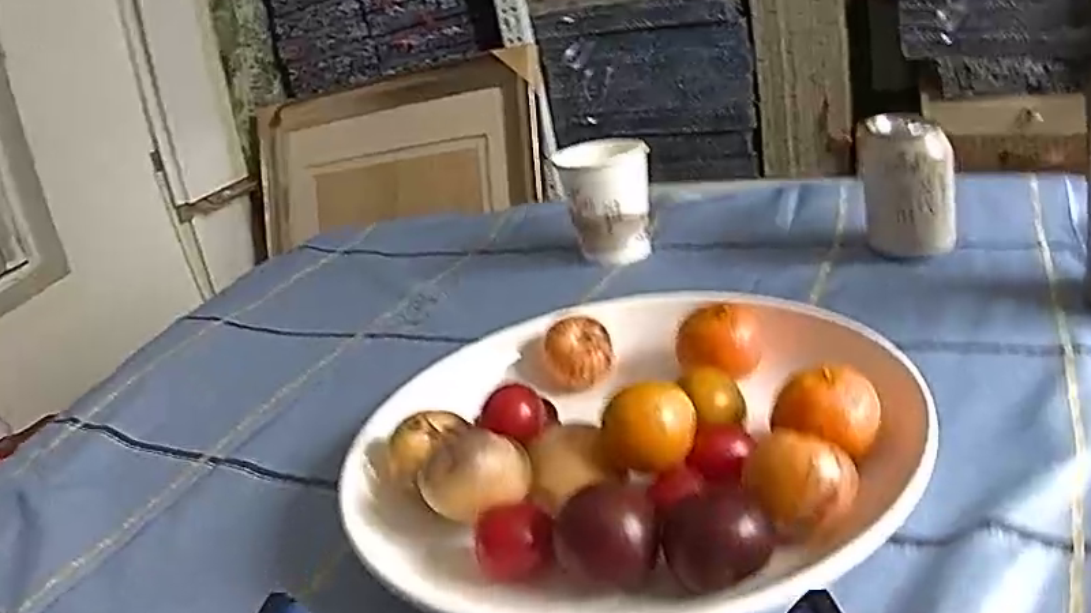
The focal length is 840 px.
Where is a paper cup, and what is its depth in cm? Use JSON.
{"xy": [604, 177], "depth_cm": 60.2}
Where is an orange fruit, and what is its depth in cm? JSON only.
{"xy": [832, 405], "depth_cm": 32.4}
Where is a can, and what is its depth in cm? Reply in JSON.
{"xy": [907, 165], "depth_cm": 50.3}
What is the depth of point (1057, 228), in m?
0.535
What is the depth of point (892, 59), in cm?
132.1
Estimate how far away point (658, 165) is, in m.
1.512
